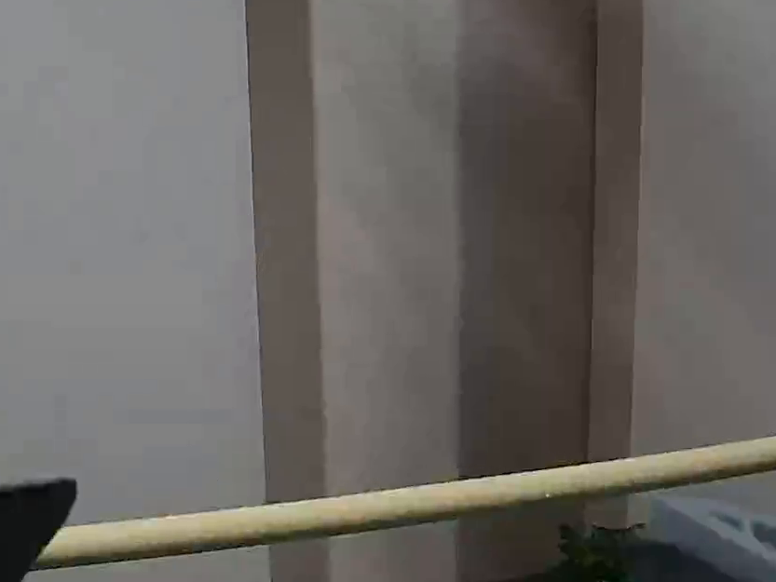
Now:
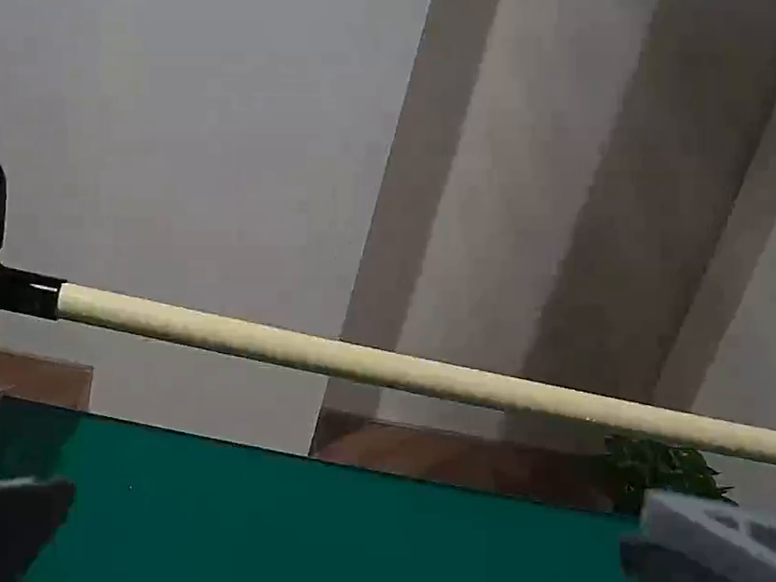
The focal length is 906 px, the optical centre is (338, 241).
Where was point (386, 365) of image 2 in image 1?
[324, 512]
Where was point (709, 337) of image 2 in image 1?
[619, 409]
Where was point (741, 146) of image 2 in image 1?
[580, 225]
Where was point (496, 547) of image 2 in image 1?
out of view
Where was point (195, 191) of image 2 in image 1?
[76, 433]
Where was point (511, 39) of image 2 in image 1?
[339, 193]
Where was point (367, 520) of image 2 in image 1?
out of view
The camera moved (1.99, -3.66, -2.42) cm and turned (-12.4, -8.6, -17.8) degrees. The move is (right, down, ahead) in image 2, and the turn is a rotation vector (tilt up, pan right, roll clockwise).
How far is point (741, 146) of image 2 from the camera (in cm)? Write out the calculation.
In image 1: (580, 225)
Lens distortion: too large to triangulate
Estimated depth ≈ 193.8 cm
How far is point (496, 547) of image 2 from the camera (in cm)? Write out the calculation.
In image 1: out of view, so can't triangulate
Estimated depth ≈ 68.6 cm
